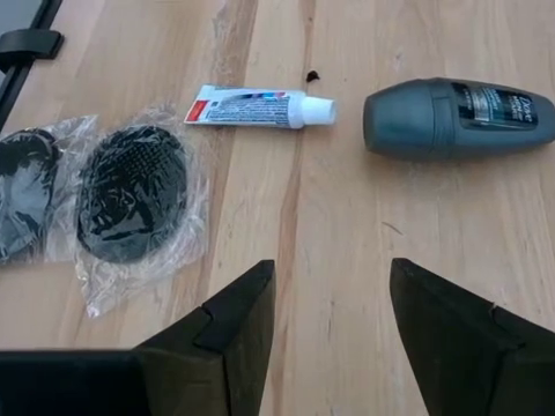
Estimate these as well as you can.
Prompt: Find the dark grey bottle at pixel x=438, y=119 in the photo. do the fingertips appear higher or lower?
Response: lower

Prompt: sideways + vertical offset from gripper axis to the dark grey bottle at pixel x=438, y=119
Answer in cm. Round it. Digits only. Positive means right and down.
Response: [6, -3]

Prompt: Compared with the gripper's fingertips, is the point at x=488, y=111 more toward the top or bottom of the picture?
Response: top

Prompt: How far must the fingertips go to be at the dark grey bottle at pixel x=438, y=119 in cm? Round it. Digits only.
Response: 13

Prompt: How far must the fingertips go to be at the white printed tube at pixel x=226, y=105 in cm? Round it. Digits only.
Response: 18

